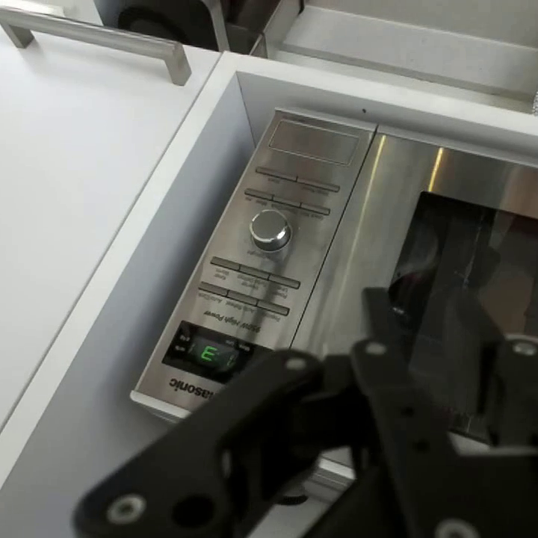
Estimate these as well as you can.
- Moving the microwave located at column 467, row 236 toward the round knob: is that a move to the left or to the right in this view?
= left
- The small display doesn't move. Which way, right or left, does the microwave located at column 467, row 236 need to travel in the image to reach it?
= left
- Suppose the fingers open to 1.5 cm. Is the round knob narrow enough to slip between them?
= nope
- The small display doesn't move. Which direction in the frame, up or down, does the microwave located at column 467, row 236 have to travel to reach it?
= down
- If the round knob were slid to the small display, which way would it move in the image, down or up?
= down
